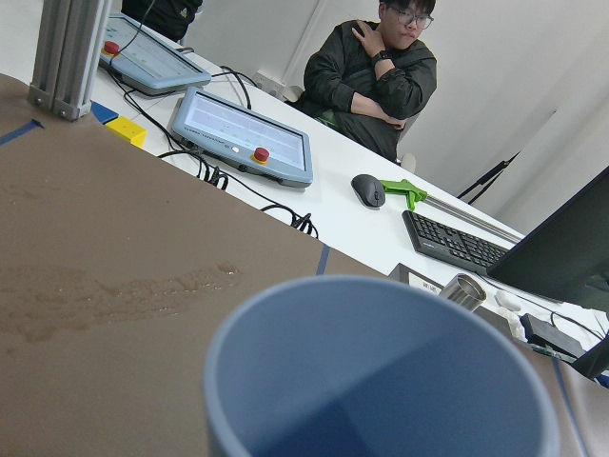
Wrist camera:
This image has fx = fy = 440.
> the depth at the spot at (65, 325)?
36.9 cm
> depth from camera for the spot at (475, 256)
102.2 cm
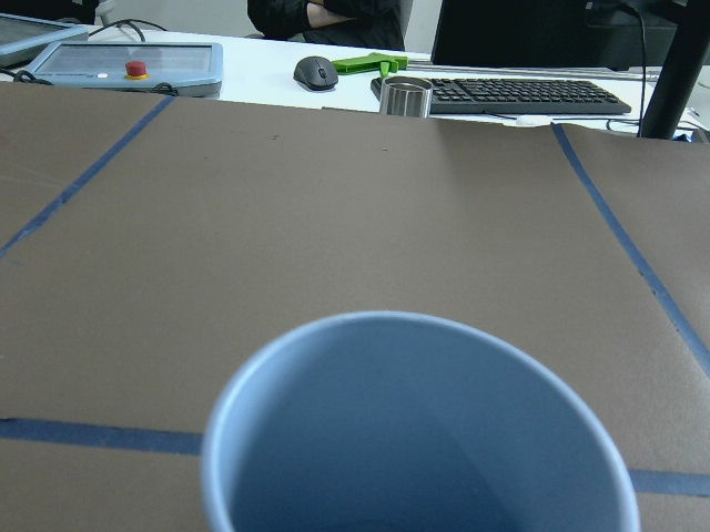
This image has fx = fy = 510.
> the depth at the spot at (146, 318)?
27.0 cm
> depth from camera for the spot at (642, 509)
20.4 cm
